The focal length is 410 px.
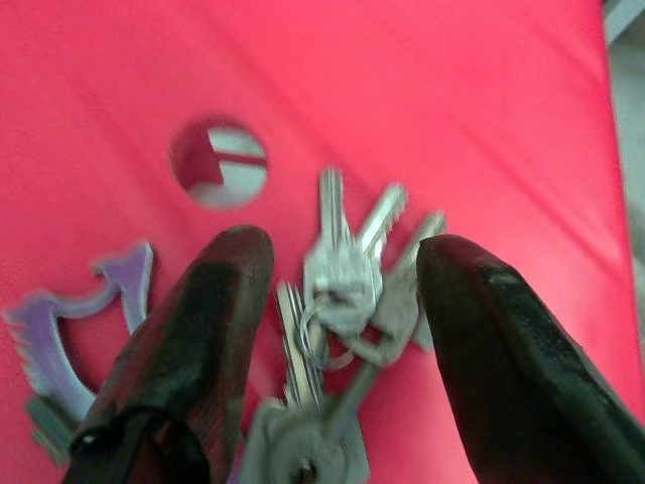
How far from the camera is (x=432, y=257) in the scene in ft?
0.331

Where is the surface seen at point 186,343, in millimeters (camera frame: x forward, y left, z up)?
(58, 19, -15)

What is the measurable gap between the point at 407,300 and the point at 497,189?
0.164 ft

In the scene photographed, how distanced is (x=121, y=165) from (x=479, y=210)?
11.1 centimetres

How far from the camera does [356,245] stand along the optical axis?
0.116 meters

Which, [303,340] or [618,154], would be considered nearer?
[303,340]

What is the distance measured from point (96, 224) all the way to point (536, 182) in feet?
0.445

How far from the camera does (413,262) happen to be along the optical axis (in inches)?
4.51

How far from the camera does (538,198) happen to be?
0.421ft

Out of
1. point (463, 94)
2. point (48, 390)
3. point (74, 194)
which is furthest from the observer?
point (463, 94)

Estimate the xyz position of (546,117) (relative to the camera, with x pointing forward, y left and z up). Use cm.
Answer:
(13.9, -7.8, 4.2)

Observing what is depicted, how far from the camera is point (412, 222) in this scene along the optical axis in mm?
123

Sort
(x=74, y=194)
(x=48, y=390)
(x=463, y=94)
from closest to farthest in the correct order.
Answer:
1. (x=48, y=390)
2. (x=74, y=194)
3. (x=463, y=94)

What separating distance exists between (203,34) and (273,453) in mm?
133

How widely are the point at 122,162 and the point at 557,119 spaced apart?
0.473 ft

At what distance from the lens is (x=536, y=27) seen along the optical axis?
0.151 m

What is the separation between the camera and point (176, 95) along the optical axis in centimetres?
13.3

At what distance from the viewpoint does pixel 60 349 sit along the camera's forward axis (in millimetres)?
101

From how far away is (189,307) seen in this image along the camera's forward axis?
0.208 ft

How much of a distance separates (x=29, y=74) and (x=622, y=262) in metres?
0.196

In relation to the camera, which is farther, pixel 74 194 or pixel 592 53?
pixel 592 53

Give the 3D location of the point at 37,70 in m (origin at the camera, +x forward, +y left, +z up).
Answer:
(0.132, 0.092, 0.055)
